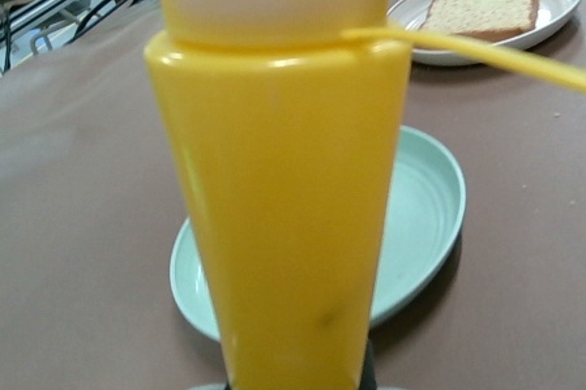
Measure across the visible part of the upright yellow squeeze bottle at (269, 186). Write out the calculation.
Actual size ~ 3.4 cm
Edge pixels: (186, 207), (394, 156)
Apparent size = sqrt((394 - 186)**2 + (207 - 156)**2) = 214 px
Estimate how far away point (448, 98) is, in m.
0.438
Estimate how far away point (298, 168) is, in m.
0.072
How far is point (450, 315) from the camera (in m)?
0.273
